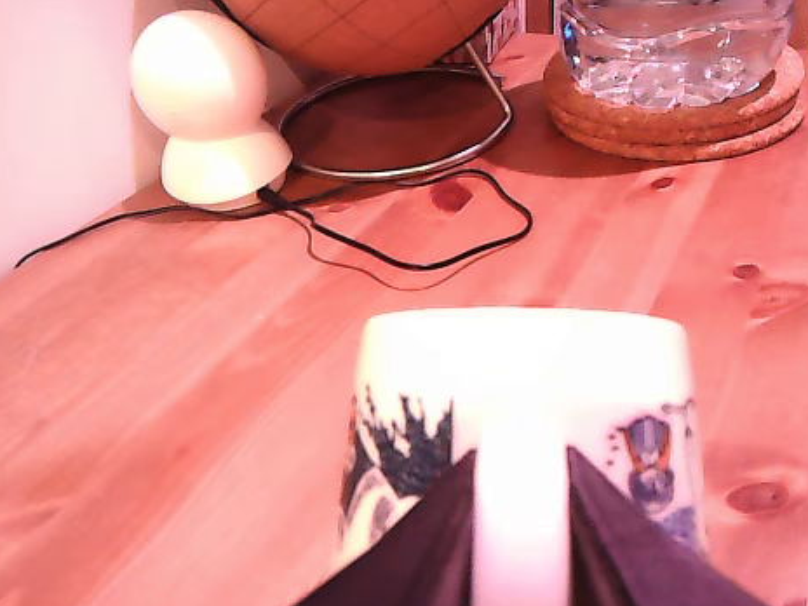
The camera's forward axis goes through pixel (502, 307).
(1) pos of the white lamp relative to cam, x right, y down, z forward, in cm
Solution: (-18.1, -14.2, 47.2)
